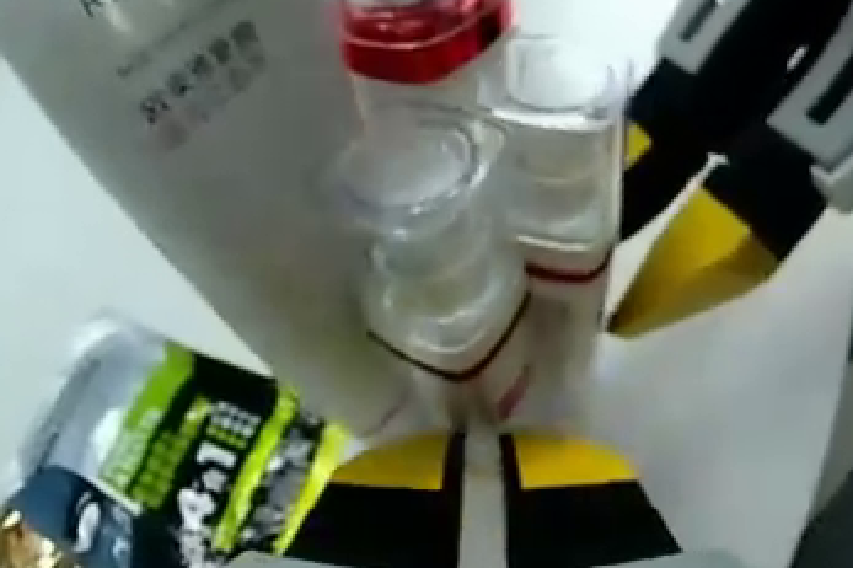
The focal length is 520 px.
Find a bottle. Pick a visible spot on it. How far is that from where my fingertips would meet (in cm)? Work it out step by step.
Where the fingertips would meet: at (451, 410), depth ~ 12.4 cm
Bottle: at (443, 298), depth ~ 9.0 cm
Ahead = object depth - fingertip depth = 9.0 - 12.4 = -3.4 cm
Right of the fingertips ~ -0.1 cm
Down from the fingertips ~ -3.5 cm
Total distance = sqrt(ahead**2 + right**2 + down**2) = sqrt((-3.4)**2 + (-0.1)**2 + (-3.5)**2) = 4.9 cm
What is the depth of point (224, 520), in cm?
14.5
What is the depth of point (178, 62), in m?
0.061
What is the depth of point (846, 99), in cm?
9.0
